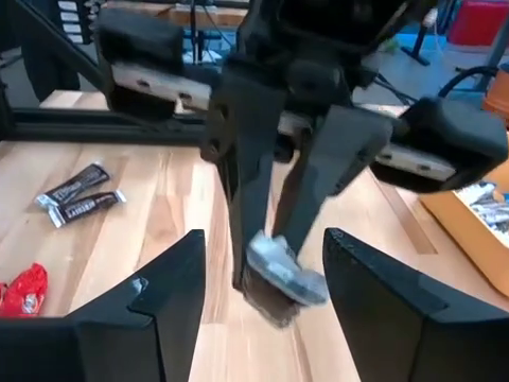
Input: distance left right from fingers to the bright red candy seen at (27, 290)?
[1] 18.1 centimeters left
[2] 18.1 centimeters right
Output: [1] 18.1 centimeters left
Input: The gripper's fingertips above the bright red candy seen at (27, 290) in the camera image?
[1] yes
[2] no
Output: [1] yes
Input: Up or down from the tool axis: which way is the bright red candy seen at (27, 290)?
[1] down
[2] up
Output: [1] down
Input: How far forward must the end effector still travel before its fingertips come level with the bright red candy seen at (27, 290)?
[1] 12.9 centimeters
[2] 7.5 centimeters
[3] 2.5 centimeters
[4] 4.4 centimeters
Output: [1] 12.9 centimeters
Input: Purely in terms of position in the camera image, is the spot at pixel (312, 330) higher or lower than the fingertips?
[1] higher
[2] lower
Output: [2] lower
